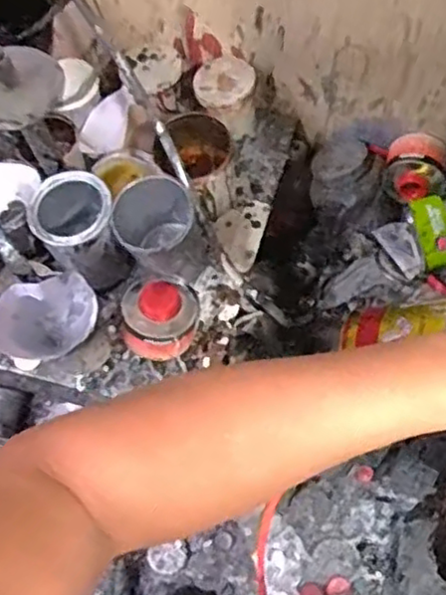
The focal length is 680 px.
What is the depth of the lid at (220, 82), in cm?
99.8
